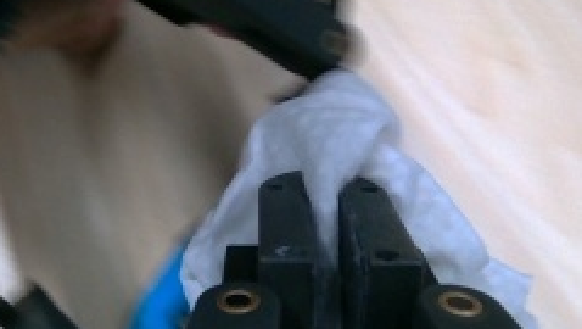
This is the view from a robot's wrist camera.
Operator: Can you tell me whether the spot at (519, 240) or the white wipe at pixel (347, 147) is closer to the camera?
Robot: The white wipe at pixel (347, 147).
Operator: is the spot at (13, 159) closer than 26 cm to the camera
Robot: Yes.
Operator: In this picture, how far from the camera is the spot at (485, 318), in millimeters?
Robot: 75 mm.
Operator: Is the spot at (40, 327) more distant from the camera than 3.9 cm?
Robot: Yes.
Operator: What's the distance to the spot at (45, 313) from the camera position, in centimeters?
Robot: 8.6 cm.
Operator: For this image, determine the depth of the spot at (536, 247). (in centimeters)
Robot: 14.3 cm.
